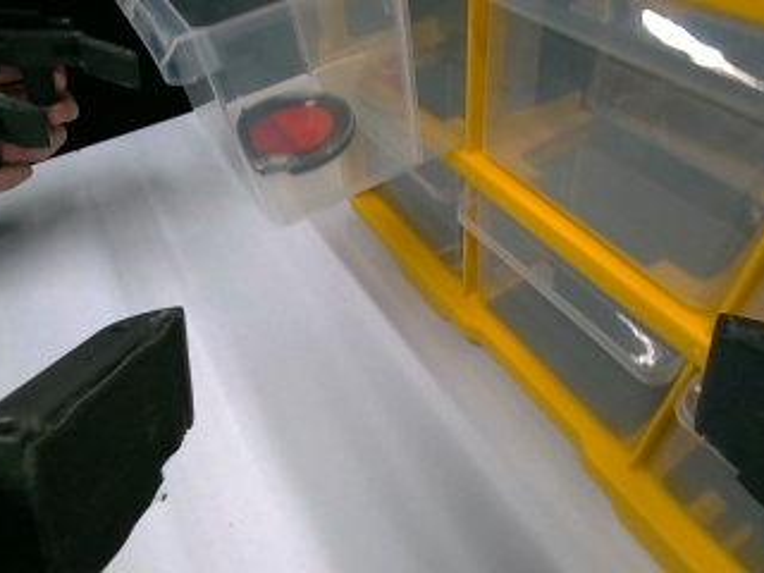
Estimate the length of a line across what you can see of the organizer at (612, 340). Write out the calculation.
Real size ~ 11.0 cm
Opposite edges: (480, 258), (658, 403)
Size in pixels = sqrt((658 - 480)**2 + (403 - 258)**2) = 230 px
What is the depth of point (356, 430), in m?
0.28
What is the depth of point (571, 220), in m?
0.20
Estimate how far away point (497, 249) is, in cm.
22.5
